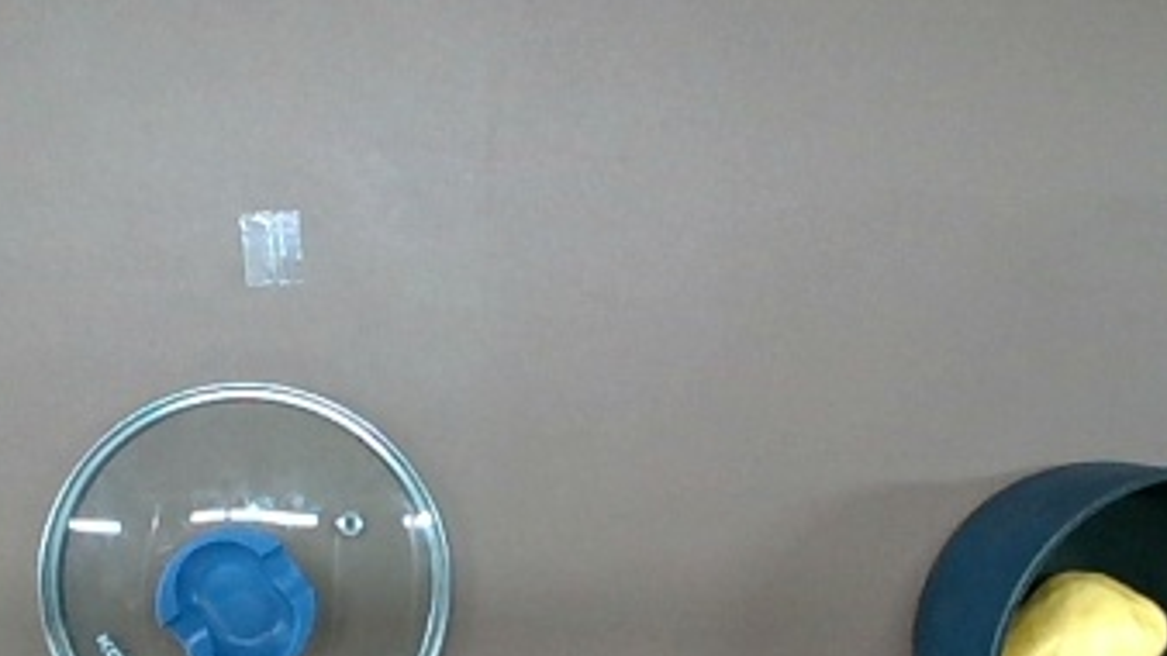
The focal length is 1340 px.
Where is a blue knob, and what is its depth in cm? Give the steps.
Pixel: (236, 599)
Edge pixels: (183, 645), (296, 565)
Span in pixels = √((296 - 183)² + (645 - 565)²) = 138 px
Real span ≈ 5.3 cm
Depth = focal length · real span / span in pixels = 1340 · 5.3 / 138 = 51.5 cm
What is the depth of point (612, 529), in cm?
57.1
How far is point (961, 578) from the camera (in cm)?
54.2
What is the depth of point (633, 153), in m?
0.560
